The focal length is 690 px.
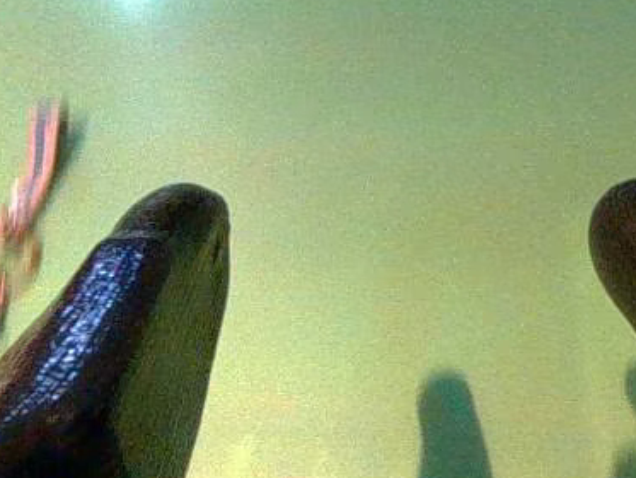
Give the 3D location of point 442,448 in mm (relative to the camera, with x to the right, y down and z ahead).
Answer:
(41, 67, 227)

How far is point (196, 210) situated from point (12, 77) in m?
0.32

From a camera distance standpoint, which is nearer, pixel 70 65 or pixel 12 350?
pixel 12 350

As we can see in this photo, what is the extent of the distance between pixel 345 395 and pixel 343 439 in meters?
0.01

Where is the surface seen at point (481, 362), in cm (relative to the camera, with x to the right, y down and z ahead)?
(5.7, 4.3, 24.0)

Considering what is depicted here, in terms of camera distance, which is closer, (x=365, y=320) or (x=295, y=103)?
(x=365, y=320)

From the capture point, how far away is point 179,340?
8.1cm

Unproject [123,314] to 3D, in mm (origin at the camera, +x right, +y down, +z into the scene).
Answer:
(-19, 7, 71)

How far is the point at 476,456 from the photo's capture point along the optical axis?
0.734 feet

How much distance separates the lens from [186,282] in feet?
0.27

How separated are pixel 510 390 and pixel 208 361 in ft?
0.53

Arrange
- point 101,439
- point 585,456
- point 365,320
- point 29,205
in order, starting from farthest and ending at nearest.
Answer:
point 29,205 > point 365,320 > point 585,456 > point 101,439

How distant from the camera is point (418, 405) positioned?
9.29 inches

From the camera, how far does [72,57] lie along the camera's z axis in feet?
1.22

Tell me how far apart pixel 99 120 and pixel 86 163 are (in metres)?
0.03

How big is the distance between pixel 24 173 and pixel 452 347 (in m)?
0.20

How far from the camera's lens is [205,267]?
0.304ft

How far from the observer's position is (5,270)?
0.29 meters

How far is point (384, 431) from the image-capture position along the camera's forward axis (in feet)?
0.77

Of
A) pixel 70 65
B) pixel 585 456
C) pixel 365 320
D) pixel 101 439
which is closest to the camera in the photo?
pixel 101 439

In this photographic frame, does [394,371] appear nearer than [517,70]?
Yes

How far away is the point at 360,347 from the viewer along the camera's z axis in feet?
0.82

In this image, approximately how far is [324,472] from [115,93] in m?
0.22
